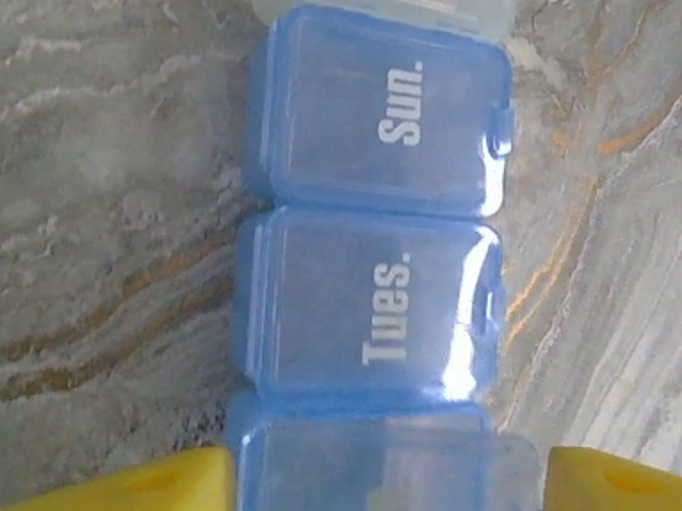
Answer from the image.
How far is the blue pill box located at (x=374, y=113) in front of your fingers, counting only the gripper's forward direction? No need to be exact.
About 3 cm.
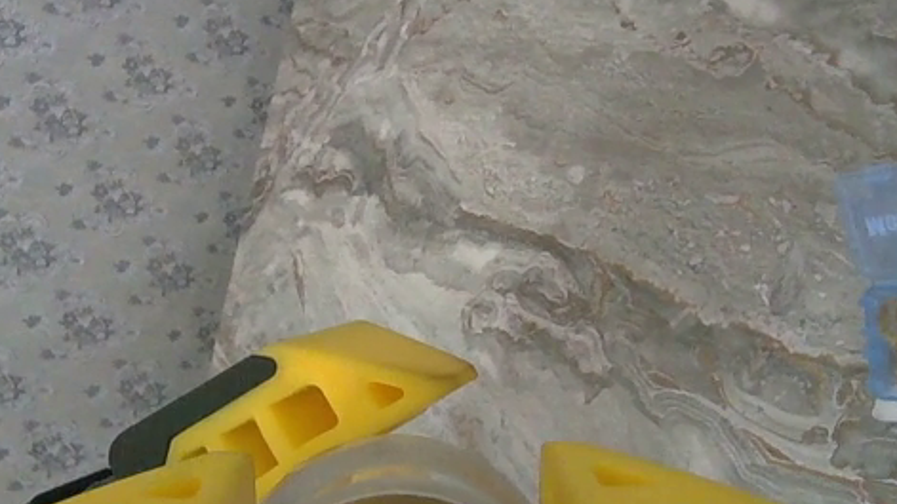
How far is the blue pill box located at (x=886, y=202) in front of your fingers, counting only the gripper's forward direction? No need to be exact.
About 17 cm.
